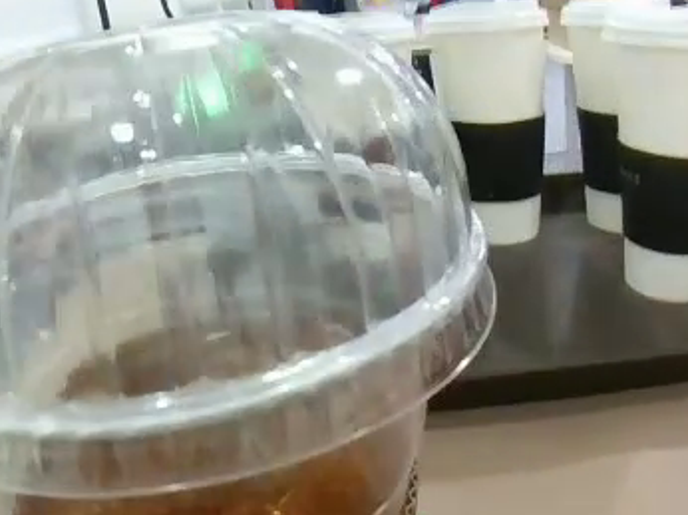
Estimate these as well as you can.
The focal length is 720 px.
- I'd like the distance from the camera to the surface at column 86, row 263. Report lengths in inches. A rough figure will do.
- Roughly 3 in.
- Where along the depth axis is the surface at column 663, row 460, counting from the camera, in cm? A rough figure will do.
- I'd say 30 cm.
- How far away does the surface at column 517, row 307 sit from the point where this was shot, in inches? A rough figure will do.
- About 17 in.
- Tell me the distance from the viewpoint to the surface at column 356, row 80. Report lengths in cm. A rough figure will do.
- It's about 9 cm away.
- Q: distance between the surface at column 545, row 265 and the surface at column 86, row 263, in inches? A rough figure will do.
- Around 18 in.
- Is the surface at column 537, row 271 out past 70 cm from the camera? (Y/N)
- N
